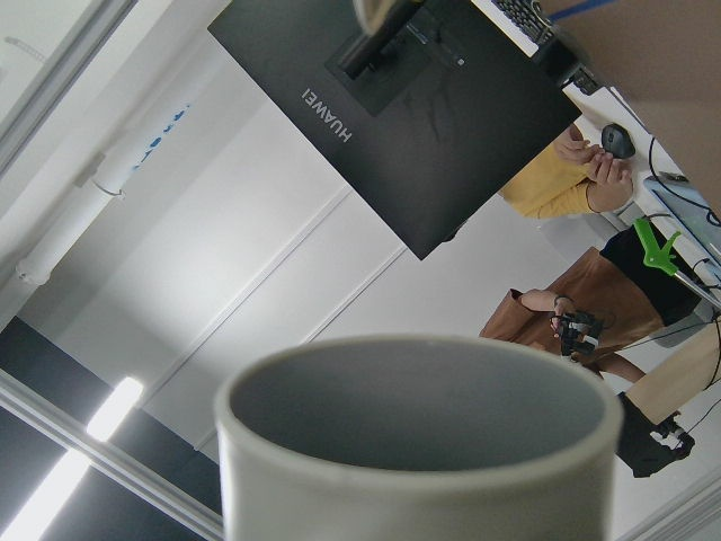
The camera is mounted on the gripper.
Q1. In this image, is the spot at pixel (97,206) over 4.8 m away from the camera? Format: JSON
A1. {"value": false}

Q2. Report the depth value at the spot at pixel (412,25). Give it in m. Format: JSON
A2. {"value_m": 0.785}

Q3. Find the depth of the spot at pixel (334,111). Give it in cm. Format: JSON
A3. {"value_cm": 81.7}

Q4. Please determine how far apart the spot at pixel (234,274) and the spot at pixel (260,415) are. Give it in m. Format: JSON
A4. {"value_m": 2.733}

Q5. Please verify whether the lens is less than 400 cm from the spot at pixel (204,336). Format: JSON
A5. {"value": true}

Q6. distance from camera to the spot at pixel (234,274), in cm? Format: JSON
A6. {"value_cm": 278.1}

